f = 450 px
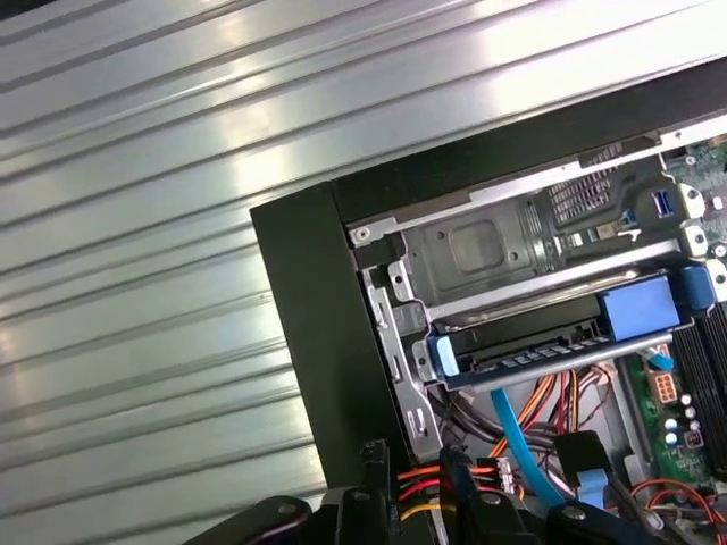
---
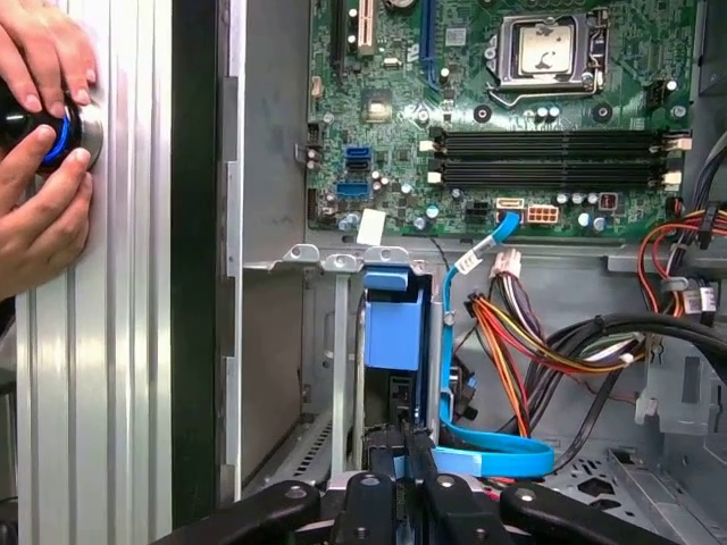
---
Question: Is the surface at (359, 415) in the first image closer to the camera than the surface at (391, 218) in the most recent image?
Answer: Yep

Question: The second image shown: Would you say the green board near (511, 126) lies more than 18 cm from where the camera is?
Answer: Yep

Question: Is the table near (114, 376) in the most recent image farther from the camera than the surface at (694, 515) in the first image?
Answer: Yep

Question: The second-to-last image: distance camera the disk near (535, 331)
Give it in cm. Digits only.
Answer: 19.1

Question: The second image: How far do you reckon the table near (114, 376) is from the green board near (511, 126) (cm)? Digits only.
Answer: 37.2

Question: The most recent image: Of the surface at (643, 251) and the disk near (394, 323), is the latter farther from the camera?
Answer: Nope

